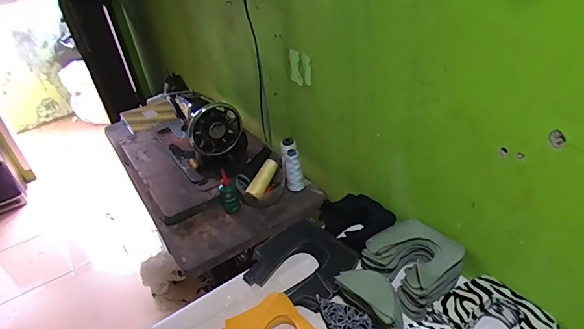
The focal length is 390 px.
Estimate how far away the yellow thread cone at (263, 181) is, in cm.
96.5
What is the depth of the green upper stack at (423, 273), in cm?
71.7
